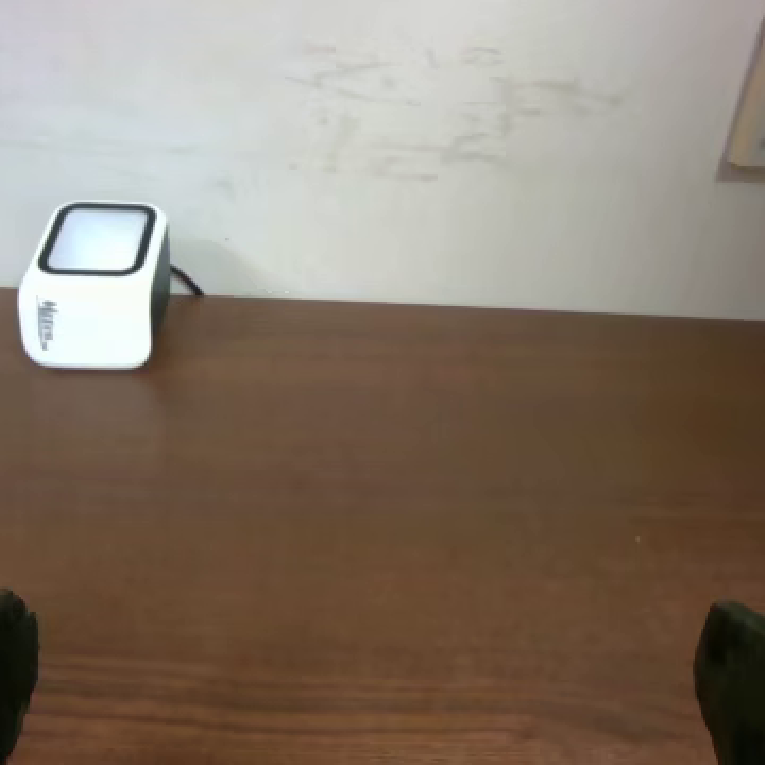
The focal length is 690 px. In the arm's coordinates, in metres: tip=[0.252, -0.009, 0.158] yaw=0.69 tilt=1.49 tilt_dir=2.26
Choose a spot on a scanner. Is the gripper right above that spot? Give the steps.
Scanner: at (90, 285)
Spot straight below the gripper: below the image
Error right in the image ≈ -0.185 m
Error up in the image ≈ 0.379 m
Image right, in the arm's axes = (cos(yaw), sin(yaw)) = (cos(0.69), sin(0.69)) = (0.771, 0.637)
Image up, in the arm's axes = (-sin(yaw), cos(yaw)) = (-0.637, 0.771)
Move = error right · image right + error up · image up = -0.185 · (0.771, 0.637) + 0.379 · (-0.637, 0.771) = (-0.384, 0.174) m
Goal = tip + move = (0.252, -0.009) + (-0.384, 0.174) = (-0.132, 0.165) m
Length of the move = √((-0.384)² + 0.174²) = 0.422 m
Lined up (within 0.02 m)? 0.422 ≥ 0.02, so no
